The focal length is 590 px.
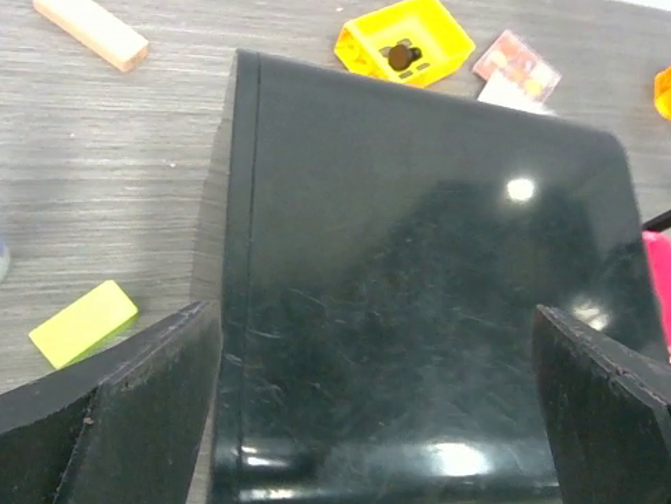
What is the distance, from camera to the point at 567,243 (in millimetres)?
245

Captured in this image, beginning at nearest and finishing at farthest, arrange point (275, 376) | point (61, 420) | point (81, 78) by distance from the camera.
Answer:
1. point (61, 420)
2. point (275, 376)
3. point (81, 78)

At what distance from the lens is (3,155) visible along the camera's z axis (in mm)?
379

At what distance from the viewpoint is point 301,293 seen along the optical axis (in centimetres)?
20.3

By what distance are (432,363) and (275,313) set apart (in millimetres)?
58

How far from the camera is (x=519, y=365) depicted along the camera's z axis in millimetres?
216

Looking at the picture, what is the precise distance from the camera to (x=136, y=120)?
413 millimetres

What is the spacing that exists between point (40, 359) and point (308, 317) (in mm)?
214

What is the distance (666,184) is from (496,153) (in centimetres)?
39.4

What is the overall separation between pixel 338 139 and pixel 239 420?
0.11 metres

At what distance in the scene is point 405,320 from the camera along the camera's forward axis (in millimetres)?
210

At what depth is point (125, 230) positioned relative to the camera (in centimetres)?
38.4

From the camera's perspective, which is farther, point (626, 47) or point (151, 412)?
point (626, 47)

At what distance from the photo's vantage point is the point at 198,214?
0.40m

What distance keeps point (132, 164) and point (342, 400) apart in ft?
0.88

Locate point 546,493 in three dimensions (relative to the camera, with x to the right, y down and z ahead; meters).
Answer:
(0.075, 0.086, 0.205)

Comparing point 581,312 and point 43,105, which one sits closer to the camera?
point 581,312

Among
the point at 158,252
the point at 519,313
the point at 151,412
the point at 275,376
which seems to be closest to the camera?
the point at 151,412

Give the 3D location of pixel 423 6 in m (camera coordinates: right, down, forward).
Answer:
(0.077, -0.212, 0.505)

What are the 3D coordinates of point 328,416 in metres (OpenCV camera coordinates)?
(-0.002, 0.053, 0.190)

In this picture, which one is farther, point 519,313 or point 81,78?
point 81,78

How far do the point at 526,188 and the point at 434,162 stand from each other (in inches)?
1.71

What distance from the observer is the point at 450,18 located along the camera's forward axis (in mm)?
544
